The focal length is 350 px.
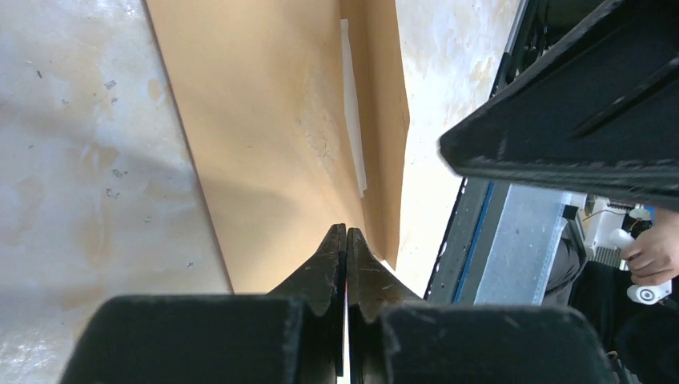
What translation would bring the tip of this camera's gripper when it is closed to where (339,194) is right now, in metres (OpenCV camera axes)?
(-0.003, -0.018, 0.049)

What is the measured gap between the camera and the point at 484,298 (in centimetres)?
42.9

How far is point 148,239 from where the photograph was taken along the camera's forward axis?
0.125m

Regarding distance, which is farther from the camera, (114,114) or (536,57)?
(536,57)

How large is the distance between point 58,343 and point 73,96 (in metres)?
0.079

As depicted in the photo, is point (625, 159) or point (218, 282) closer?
point (625, 159)

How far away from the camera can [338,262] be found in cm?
10.1

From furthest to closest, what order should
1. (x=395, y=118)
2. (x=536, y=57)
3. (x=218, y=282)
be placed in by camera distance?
(x=536, y=57) > (x=395, y=118) > (x=218, y=282)

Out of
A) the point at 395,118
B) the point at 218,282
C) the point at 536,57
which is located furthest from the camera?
the point at 536,57

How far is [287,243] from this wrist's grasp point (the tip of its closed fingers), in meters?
0.040

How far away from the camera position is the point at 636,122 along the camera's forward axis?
90 millimetres

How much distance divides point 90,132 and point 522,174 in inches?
5.19

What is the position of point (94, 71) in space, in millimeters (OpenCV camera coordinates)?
(-76, -37, 104)

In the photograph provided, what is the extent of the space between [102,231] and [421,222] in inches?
8.66

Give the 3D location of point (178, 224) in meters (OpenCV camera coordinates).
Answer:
(-0.064, 0.012, 0.133)

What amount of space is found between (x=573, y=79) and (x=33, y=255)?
167 millimetres

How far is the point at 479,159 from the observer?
0.104 meters

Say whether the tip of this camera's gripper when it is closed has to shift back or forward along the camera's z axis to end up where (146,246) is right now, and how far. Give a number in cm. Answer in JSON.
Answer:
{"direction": "back", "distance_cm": 2.4}

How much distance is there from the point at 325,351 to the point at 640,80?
4.11 inches

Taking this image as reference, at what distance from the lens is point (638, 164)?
86mm

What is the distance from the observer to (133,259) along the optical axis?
12.3 centimetres

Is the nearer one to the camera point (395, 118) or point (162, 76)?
point (162, 76)

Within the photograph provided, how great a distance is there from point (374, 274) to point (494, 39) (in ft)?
1.019

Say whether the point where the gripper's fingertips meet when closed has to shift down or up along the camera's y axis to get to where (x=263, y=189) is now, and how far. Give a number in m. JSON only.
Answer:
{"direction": "up", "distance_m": 0.021}

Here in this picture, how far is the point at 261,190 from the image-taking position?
158 millimetres

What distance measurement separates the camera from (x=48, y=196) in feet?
0.334

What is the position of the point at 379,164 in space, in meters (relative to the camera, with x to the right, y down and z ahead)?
(0.021, -0.017, 0.214)
